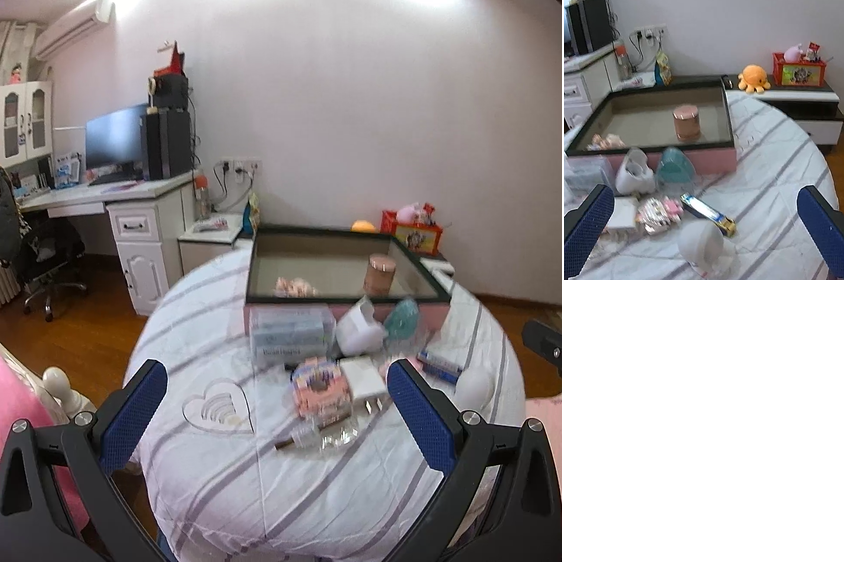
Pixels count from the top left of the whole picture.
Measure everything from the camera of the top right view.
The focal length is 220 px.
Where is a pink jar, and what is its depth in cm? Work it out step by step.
Location: (687, 124)
Endpoints: (674, 124), (699, 121)
Apparent size = √((699 − 674)² + (124 − 121)²) = 25 px
Real size ≈ 4.4 cm
Distance from the camera = focal length × real size / apparent size = 220 × 4.4 / 25 = 38.7 cm
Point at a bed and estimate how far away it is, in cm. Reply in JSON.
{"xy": [779, 152], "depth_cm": 34.9}
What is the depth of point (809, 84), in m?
1.268
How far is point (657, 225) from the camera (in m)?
0.239
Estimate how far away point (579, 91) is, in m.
1.154
